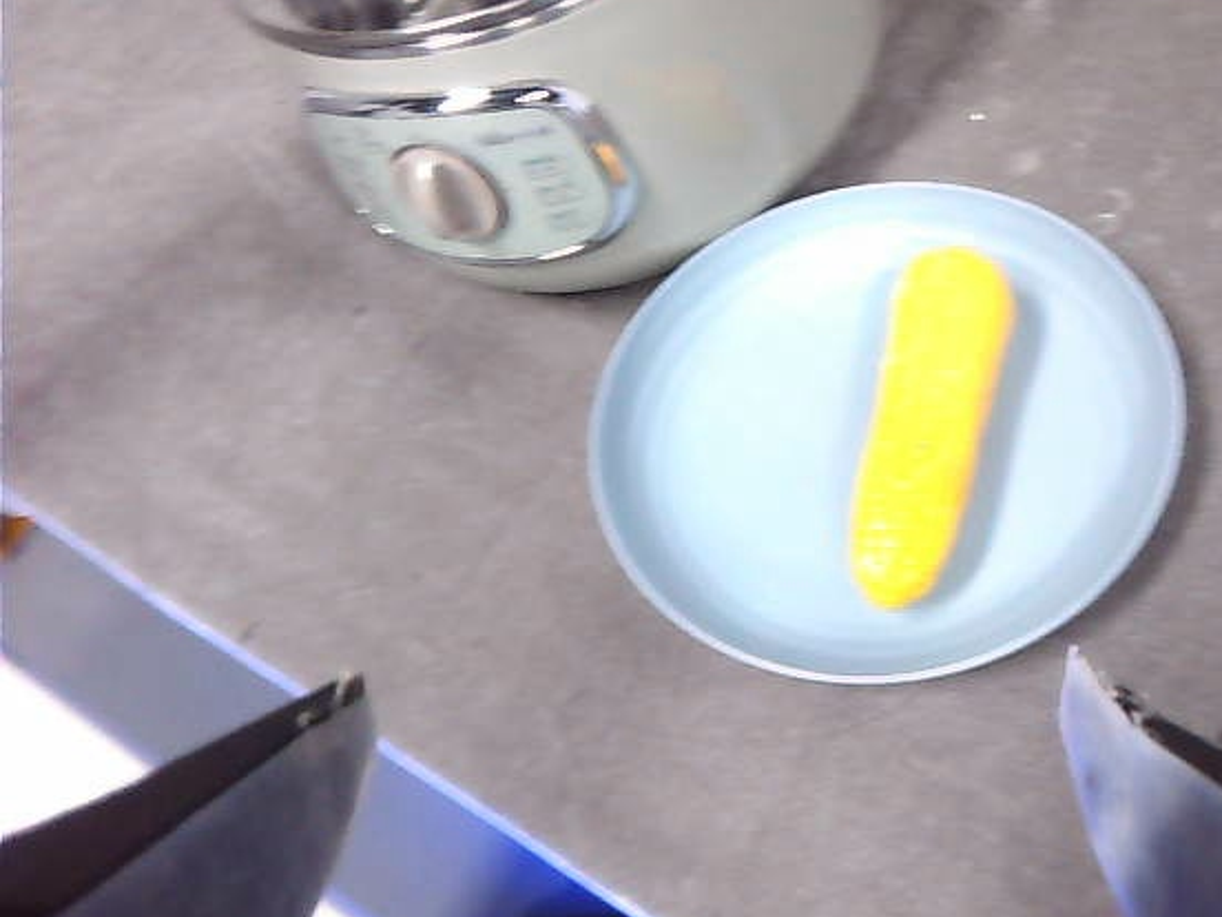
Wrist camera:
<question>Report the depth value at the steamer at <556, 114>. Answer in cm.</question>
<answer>32.5 centimetres</answer>
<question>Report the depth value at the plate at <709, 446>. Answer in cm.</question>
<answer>37.4 centimetres</answer>
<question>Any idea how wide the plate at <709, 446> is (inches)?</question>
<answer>7.9 inches</answer>
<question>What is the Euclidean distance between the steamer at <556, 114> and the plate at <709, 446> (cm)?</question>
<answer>12.5 centimetres</answer>
